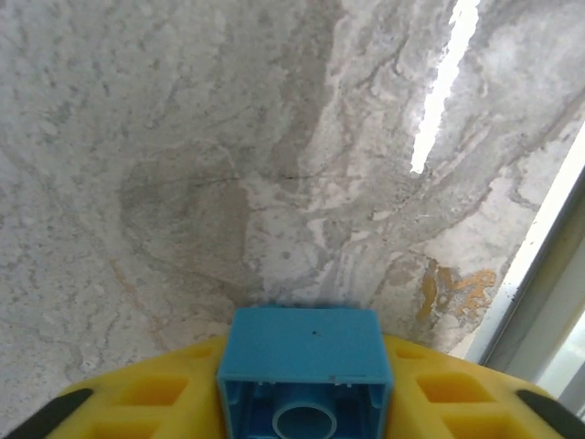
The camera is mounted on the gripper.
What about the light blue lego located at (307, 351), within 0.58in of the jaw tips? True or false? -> False
